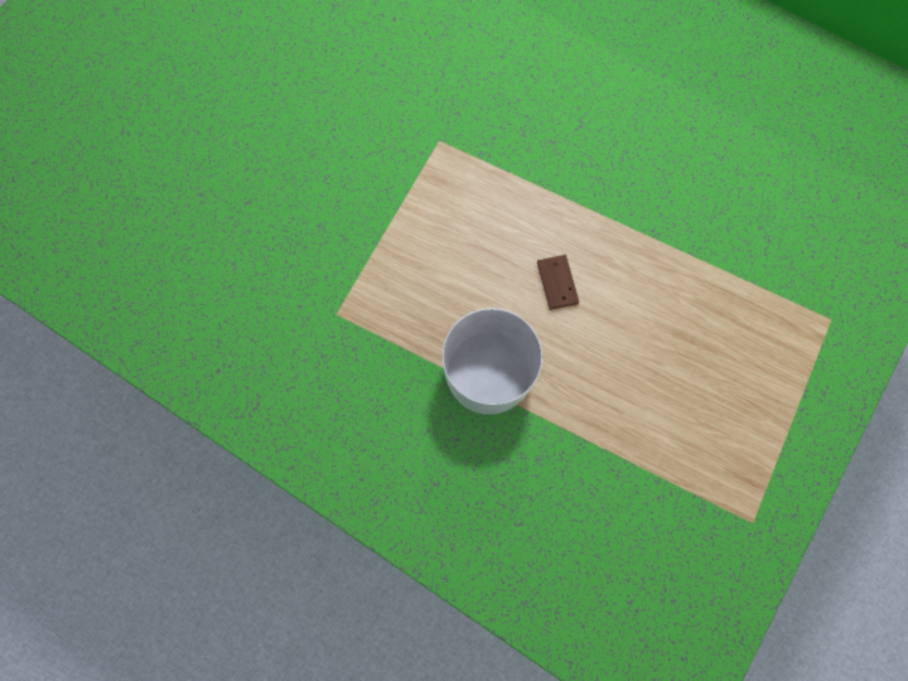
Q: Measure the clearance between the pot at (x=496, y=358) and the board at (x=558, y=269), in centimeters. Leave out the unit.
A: 6.5
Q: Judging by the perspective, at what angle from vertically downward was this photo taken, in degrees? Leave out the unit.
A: 17
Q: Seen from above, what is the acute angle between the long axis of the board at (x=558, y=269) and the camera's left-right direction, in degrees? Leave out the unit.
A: 78
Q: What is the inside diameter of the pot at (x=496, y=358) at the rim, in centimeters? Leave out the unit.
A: 11.7
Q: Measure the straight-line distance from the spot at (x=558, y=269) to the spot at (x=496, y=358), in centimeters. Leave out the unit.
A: 15.1
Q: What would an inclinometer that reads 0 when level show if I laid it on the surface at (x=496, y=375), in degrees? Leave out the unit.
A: 0
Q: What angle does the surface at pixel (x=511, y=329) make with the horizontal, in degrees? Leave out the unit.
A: 86
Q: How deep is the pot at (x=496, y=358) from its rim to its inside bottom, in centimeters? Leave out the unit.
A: 8.5
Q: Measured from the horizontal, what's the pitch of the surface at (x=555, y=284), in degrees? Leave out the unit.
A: 0
